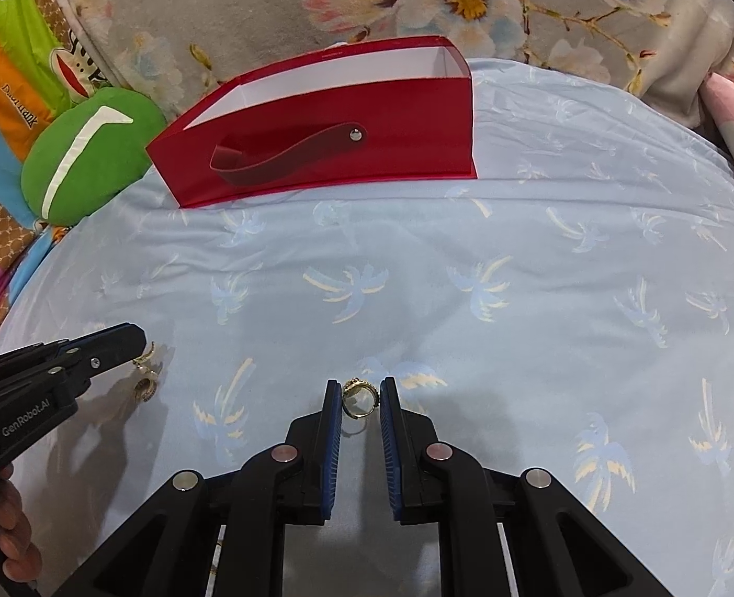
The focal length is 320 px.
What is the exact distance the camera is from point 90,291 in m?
0.26

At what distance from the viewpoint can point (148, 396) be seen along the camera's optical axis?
15.9 cm

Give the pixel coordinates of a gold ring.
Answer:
(358, 398)

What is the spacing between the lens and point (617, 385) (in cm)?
12.0

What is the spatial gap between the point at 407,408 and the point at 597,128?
445 mm

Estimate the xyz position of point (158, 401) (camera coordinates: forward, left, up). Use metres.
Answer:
(0.156, 0.124, -0.060)

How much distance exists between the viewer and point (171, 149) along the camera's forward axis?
26.0cm

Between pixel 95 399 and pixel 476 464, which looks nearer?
pixel 476 464

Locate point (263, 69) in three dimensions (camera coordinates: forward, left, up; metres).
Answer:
(0.389, 0.156, 0.354)

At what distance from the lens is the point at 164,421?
0.483ft

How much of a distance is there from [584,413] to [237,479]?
0.14 meters

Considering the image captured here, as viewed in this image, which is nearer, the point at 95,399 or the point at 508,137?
the point at 95,399

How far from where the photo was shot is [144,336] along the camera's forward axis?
0.491 feet

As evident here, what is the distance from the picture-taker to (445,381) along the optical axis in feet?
0.47

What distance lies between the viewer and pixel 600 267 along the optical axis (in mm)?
169

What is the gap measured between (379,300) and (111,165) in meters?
0.64

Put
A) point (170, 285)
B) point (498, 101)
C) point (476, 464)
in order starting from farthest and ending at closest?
point (498, 101)
point (170, 285)
point (476, 464)

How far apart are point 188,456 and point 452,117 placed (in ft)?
0.94
